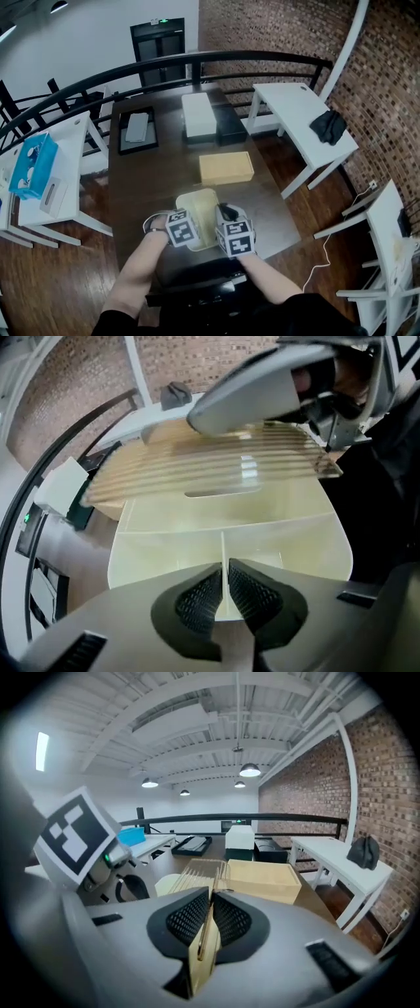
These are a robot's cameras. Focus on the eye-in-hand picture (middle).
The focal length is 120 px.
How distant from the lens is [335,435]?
0.213ft

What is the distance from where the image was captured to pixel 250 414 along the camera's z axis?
60mm

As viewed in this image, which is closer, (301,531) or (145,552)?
(301,531)

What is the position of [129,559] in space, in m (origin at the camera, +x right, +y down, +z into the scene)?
(-0.090, 0.061, 0.123)

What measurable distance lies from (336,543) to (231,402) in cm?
14.0

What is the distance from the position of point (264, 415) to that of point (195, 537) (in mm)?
103

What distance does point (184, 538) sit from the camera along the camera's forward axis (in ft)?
0.350

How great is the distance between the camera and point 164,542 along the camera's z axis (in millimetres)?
114

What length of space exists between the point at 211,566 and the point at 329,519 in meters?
0.115

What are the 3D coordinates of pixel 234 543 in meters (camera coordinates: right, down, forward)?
(0.022, 0.038, 0.111)

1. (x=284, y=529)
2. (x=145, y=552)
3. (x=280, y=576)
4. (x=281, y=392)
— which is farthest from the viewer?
(x=145, y=552)

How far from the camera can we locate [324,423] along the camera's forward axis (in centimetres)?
6.3

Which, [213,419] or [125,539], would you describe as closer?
[213,419]

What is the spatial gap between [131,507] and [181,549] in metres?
0.082

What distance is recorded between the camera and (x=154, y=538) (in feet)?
0.364

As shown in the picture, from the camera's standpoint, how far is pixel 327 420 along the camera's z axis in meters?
0.060

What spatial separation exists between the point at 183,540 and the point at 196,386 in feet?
6.122

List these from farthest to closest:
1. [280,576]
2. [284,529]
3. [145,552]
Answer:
1. [145,552]
2. [284,529]
3. [280,576]

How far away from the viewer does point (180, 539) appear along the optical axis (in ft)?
0.355

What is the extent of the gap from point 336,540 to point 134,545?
19.9 centimetres

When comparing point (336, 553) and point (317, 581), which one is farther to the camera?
point (336, 553)

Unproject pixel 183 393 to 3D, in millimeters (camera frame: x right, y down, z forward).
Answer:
(-198, -708, 634)

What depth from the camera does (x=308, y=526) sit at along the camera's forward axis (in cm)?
9.1
